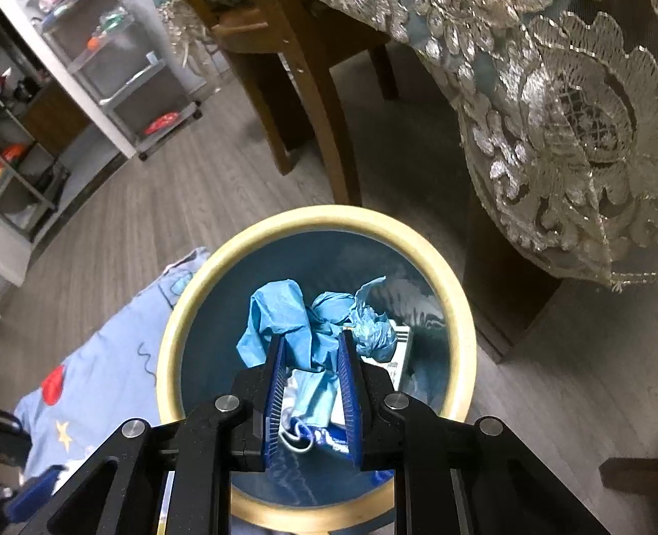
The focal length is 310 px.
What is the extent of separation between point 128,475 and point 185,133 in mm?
1337

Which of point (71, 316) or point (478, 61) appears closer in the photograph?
point (478, 61)

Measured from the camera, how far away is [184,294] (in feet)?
0.897

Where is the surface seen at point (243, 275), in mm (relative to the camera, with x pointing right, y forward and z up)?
(-84, 299, -8)

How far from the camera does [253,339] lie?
0.130m

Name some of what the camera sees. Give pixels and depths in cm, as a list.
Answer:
- blue glove wad [293, 322]: 12.1 cm

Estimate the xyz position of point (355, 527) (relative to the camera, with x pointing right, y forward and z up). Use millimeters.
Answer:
(19, 142, -159)

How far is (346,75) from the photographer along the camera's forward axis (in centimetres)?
92.1

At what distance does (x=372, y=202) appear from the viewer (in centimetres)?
61.3

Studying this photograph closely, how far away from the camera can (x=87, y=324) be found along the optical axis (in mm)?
733

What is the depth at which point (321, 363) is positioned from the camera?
0.121m

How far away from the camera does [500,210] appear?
174mm

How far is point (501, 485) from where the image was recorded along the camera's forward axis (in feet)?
0.152

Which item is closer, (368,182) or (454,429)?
(454,429)

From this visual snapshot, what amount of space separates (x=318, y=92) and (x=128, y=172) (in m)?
1.257

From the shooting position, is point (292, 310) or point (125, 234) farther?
point (125, 234)

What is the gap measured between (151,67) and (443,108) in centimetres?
106.8

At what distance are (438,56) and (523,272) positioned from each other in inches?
6.39
